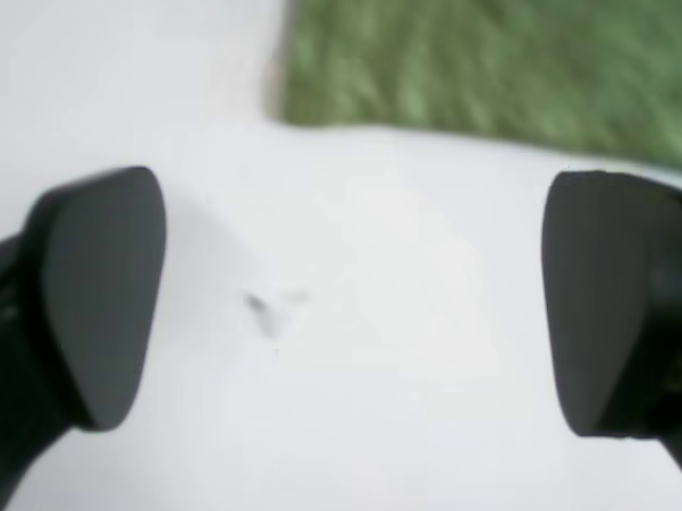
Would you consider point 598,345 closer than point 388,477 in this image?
Yes

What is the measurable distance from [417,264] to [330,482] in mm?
65

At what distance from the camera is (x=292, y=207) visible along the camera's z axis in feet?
0.605

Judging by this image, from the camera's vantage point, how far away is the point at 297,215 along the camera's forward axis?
184 mm

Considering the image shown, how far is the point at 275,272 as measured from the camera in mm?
179

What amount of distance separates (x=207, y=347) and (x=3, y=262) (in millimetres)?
100

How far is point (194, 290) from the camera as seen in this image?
0.583 ft

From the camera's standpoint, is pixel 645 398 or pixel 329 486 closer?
pixel 645 398

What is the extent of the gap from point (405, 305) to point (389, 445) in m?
0.039

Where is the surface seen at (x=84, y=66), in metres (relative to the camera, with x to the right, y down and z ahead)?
(-0.080, -0.059, 0.196)

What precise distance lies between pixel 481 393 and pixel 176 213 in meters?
0.102

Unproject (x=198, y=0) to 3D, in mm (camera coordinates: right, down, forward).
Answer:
(-46, -83, 202)

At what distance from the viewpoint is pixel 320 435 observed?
0.551ft

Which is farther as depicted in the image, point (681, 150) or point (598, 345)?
point (681, 150)

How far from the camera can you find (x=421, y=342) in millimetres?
175

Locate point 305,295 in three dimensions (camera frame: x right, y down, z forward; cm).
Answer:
(-1.0, 1.1, 17.8)

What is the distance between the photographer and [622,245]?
7.6 cm

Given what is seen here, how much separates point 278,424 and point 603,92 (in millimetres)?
143

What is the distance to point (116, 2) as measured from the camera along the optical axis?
202 millimetres

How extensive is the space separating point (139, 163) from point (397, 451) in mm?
113

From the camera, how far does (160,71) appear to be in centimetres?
19.5
